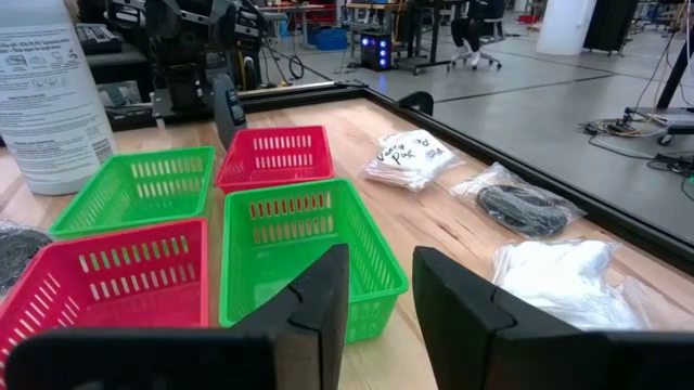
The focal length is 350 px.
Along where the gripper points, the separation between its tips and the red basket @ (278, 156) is 36.1 centimeters.
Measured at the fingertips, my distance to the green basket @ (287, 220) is 23.2 centimeters.
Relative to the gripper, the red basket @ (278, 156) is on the left.
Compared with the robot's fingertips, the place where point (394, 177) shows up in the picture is higher.
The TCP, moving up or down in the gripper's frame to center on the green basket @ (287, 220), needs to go 8.2 centimeters down.
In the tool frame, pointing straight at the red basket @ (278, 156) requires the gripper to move down.
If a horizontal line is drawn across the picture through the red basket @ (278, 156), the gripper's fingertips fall below it.
